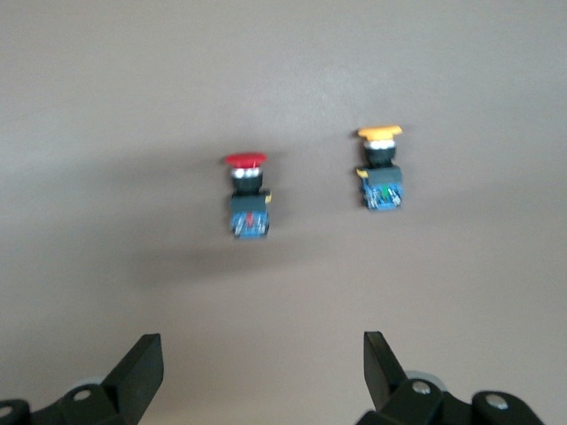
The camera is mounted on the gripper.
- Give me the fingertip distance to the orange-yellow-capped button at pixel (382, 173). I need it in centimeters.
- The orange-yellow-capped button at pixel (382, 173) lies roughly 20.6 cm from the fingertips.
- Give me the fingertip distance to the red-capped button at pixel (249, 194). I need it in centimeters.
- The red-capped button at pixel (249, 194) lies roughly 17.8 cm from the fingertips.
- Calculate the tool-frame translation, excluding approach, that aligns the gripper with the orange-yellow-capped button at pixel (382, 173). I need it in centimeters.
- Aligning the claw with the orange-yellow-capped button at pixel (382, 173) in gripper coordinates takes 10.1 cm right and 7.8 cm up.
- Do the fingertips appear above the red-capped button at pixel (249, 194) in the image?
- No.
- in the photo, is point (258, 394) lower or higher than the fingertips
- In the photo, point (258, 394) appears lower than the fingertips.
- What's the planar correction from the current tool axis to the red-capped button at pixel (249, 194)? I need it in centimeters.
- Aligning the claw with the red-capped button at pixel (249, 194) in the gripper frame takes 2.1 cm left and 5.9 cm up.
